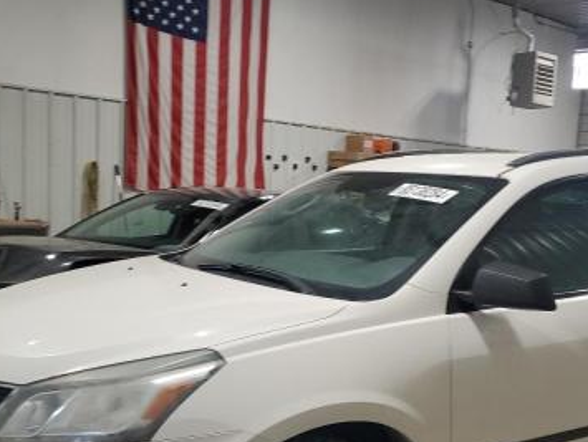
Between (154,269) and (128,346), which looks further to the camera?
(154,269)

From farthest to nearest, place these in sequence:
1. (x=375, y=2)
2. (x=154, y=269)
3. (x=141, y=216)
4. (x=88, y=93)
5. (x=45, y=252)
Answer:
1. (x=375, y=2)
2. (x=88, y=93)
3. (x=141, y=216)
4. (x=45, y=252)
5. (x=154, y=269)

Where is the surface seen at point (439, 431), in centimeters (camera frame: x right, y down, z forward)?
(43, 62, 227)

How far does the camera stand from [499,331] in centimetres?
241

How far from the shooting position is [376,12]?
40.3 ft

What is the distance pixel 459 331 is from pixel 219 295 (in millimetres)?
736

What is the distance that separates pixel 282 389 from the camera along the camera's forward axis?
201cm

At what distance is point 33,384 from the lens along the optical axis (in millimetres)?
1991

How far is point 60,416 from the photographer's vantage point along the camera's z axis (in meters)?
1.91

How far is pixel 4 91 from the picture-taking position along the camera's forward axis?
902 cm

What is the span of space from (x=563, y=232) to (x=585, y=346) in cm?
43

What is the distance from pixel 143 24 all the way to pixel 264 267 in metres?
7.67

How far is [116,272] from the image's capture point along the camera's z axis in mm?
2948

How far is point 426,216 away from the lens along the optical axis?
106 inches

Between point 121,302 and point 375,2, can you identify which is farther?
point 375,2

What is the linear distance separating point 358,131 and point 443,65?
2.23 m

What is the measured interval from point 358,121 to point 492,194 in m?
9.68

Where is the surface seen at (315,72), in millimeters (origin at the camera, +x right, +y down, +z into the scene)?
(330, -2132, 11621)

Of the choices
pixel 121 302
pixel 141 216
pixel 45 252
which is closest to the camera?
pixel 121 302

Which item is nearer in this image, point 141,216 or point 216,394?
point 216,394

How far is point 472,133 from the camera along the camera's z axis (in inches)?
546

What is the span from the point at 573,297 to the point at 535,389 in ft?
1.27

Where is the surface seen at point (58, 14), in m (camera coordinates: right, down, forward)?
(-2.57, -2.26, 9.29)
